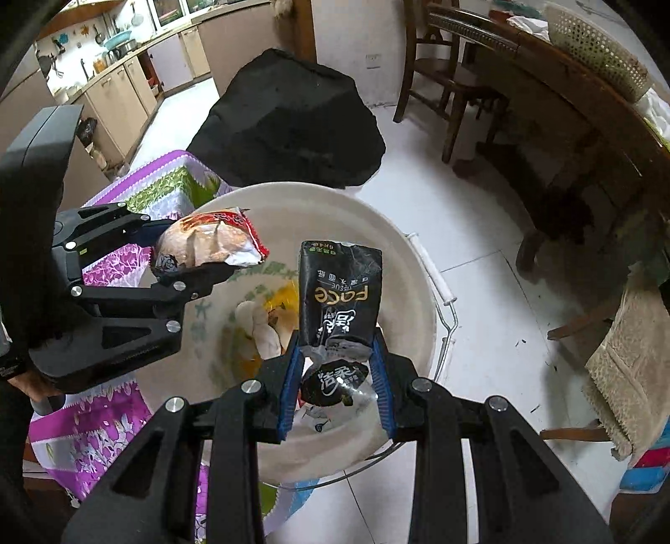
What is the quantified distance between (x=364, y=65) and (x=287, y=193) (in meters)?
1.379

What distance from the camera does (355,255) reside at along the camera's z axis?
116 millimetres

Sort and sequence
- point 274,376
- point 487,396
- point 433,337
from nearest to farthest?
1. point 274,376
2. point 433,337
3. point 487,396

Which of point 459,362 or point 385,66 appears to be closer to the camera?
point 459,362

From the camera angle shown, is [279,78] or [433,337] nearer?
[433,337]

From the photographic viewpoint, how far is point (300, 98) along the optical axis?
85.8cm

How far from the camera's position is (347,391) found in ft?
0.362

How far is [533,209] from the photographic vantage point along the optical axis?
0.694 meters

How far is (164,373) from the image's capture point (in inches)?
6.49

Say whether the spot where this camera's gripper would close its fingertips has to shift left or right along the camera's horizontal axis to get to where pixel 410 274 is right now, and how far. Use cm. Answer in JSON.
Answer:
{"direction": "right", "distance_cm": 5.3}

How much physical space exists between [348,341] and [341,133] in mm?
1040

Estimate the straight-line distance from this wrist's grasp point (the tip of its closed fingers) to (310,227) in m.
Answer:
0.137

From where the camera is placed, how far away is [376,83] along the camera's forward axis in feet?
3.833

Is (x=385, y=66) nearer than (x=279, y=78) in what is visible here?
No

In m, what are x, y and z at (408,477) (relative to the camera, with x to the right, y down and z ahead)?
(0.194, 0.549, 0.528)

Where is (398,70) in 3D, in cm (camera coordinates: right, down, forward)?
(35.8, -120.6, 110.5)

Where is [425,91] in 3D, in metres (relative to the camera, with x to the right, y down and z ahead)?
(0.545, -1.152, 1.211)

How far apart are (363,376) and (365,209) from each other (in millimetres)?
134

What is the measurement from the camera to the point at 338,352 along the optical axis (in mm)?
110

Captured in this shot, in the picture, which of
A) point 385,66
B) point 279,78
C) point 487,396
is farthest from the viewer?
point 385,66

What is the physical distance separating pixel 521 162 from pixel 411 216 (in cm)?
56.4

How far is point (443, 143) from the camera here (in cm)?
112.9

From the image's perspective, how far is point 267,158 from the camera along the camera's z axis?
0.897 metres

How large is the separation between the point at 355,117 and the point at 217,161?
0.622 m

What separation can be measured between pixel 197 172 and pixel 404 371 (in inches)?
17.70

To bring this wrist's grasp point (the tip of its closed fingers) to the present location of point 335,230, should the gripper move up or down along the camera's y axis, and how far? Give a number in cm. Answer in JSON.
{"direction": "up", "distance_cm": 7.9}

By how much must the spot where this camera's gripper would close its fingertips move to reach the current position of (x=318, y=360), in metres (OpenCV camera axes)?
(-0.010, 0.001, -0.019)
